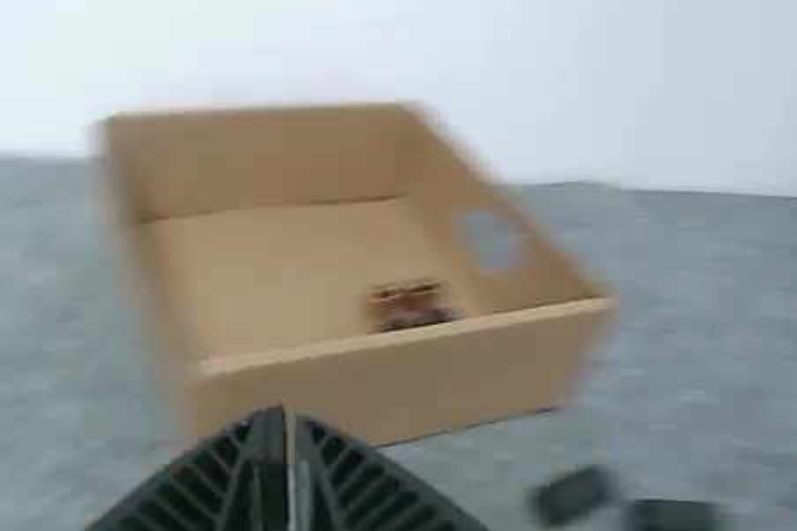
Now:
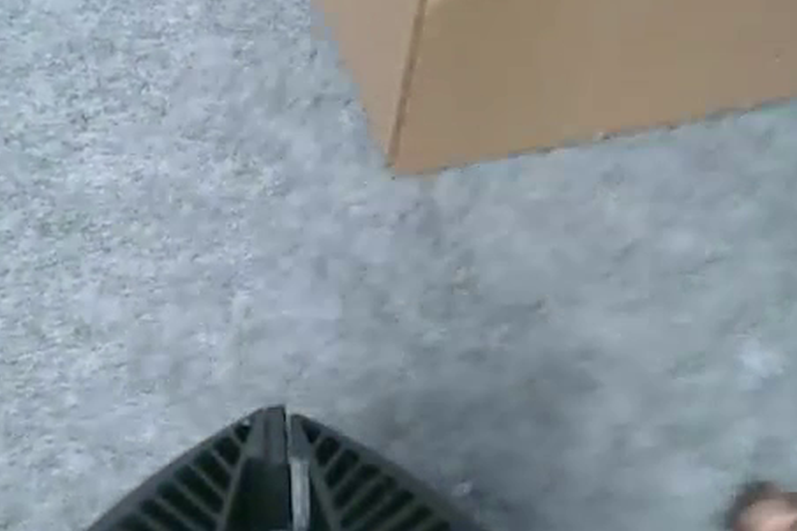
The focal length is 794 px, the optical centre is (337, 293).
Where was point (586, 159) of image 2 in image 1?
hidden
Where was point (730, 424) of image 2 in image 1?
out of view
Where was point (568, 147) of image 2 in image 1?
hidden
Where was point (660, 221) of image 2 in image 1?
hidden
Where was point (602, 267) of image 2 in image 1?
out of view
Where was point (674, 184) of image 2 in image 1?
hidden
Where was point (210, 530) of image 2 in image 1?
on the gripper
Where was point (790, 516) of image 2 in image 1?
out of view
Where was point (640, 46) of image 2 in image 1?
[368, 403]
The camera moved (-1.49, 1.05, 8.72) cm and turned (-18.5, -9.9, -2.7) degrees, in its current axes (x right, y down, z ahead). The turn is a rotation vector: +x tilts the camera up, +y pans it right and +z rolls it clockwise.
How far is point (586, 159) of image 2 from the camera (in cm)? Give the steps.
Match in image 1: hidden, so can't triangulate
Estimated depth: about 24.2 cm
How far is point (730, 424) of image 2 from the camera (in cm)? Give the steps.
Match in image 1: out of view, so can't triangulate
Estimated depth: about 20.2 cm
